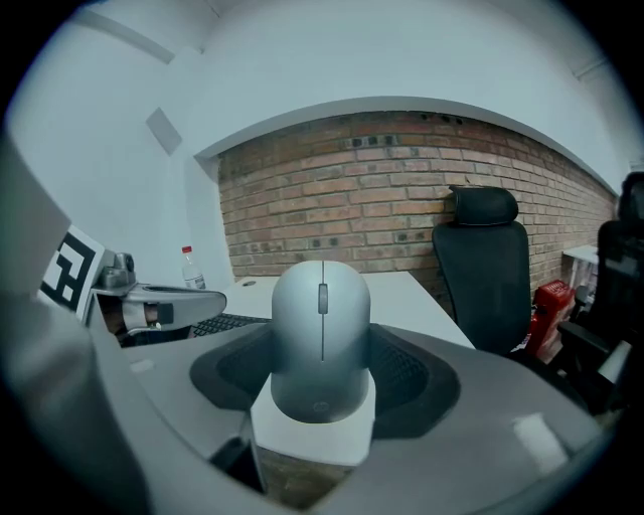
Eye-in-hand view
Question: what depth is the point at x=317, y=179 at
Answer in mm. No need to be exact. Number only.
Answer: 606

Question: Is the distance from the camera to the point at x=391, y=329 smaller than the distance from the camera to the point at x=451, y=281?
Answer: Yes.

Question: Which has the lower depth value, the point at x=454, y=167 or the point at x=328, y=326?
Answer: point at x=328, y=326

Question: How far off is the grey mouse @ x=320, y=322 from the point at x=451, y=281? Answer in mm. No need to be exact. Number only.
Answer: 530

